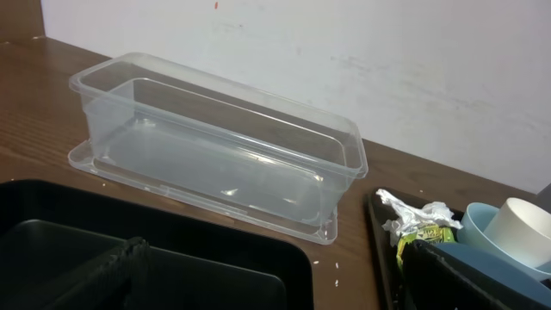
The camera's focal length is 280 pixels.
The lateral shift required before the jaws line up with the black tray at (238,269) is 1.5 in to the left.
Along where the gripper points, the separation between its tips and the white cup at (517,229) is 7.5 in.
Looking down the gripper's axis, the fingertips are behind the black tray at (238,269) by 4.7 in.
Taken left-right from the claw, the white cup at (517,229) is located 11.4 in to the right.
